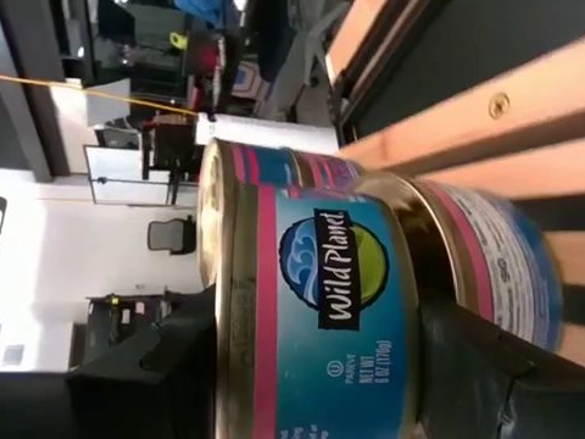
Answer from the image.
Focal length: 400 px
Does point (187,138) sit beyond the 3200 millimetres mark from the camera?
No

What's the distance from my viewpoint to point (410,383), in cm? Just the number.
8.5

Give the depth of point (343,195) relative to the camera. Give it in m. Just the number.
0.105

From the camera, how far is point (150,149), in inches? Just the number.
88.8

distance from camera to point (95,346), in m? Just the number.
2.575

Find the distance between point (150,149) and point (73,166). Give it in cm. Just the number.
197.4

